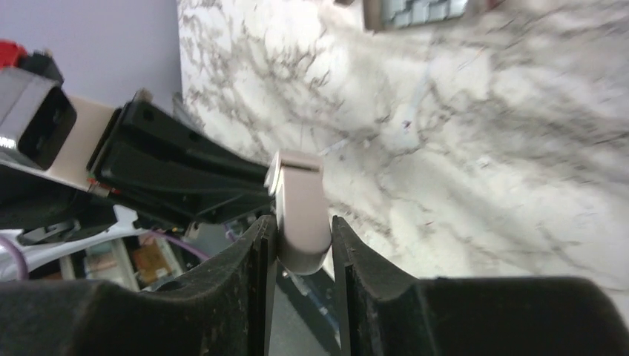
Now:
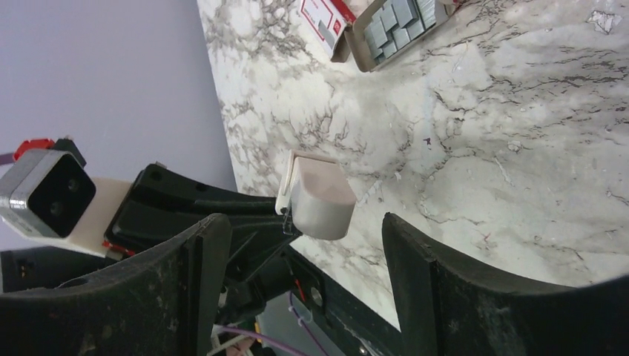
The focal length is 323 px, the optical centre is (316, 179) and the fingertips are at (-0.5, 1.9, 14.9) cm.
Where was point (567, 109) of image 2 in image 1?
[540, 150]
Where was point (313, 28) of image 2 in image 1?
out of view
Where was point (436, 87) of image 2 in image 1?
[435, 77]
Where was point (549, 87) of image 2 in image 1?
[534, 125]
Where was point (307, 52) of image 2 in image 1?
out of view
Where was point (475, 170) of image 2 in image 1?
[441, 168]
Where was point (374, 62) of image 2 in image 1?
[380, 24]
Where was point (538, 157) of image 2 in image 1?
[499, 178]
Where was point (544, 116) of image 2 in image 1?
[519, 147]
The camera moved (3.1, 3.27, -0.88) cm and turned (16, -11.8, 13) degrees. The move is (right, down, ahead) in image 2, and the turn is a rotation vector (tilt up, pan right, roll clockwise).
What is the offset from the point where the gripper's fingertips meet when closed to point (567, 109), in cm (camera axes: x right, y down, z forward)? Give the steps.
In image 1: (540, 150)
Lens distortion: small
Without the rotation = (540, 150) rotated by (-16, 11.8, -13) degrees = (649, 176)
Shift in x = 649 − 567 = 82 px
Pixels from centre = 649 − 316 = 333 px
Depth = (focal length × move right − pixels from centre × move ahead) ÷ shift = (323 × 3.1 − 333 × (-0.88)) ÷ 82 = (1001.3 − (-293.04)) ÷ 82 = 1294.34 ÷ 82 = 15.8 cm
Right of the camera ≈ 12.5 cm
Down from the camera ≈ -3.5 cm
Offset = (right, down, depth) − fingertips = (12.5, -3.5, 15.8) − (-0.5, 1.9, 14.9) = (13.0, -5.4, 0.9) cm
If I closed now, would that point be between the fingertips? no
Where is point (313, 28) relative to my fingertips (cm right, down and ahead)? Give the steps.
In image 1: out of view, so can't triangulate
Estimated depth ≈ 29.0 cm
Right of the camera = (x − centre x) × depth ÷ focal length = (313 − 316) × 29.0 ÷ 323 = -0.3 cm
Down from the camera = (y − centre y) × depth ÷ focal length = (28 − 179) × 29.0 ÷ 323 = -13.6 cm
Offset = (right, down, depth) − fingertips = (-0.3, -13.6, 29.0) − (-0.5, 1.9, 14.9) = (0.2, -15.5, 14.1) cm
If I closed now, would that point be between the fingertips? no
